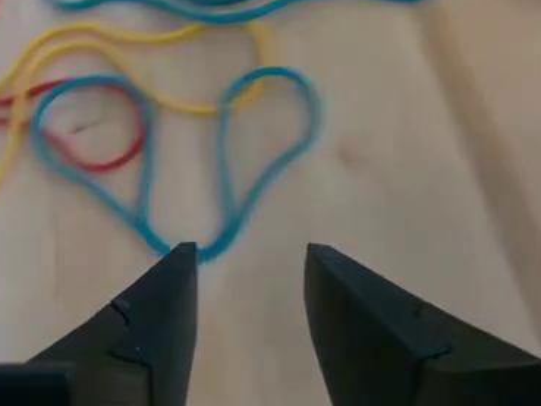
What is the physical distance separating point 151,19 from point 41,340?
0.115 m

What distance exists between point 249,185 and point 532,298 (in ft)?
0.290

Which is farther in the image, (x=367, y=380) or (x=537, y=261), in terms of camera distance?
(x=537, y=261)

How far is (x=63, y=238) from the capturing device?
0.152 metres

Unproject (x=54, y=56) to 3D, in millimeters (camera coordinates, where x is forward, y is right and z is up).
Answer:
(162, -77, 53)

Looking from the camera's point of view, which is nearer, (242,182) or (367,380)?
(367,380)

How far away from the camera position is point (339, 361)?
89 millimetres

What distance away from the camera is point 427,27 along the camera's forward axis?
0.161 meters

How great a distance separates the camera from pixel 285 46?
161 millimetres

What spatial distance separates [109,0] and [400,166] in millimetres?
117

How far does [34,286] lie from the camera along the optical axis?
15.0cm

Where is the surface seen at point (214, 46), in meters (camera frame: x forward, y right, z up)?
(0.161, -0.019, 0.054)

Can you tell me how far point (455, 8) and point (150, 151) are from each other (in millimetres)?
111

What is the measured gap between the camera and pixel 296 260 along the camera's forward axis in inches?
5.90

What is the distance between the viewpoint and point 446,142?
155mm

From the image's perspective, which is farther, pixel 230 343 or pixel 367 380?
pixel 230 343

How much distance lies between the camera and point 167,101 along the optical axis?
0.515 ft

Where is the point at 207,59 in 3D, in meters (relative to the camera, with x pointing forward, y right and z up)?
(0.160, -0.022, 0.049)

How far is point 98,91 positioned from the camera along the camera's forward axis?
16.0 cm

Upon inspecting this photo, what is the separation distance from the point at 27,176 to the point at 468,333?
14.2cm

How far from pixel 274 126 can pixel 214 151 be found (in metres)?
0.021
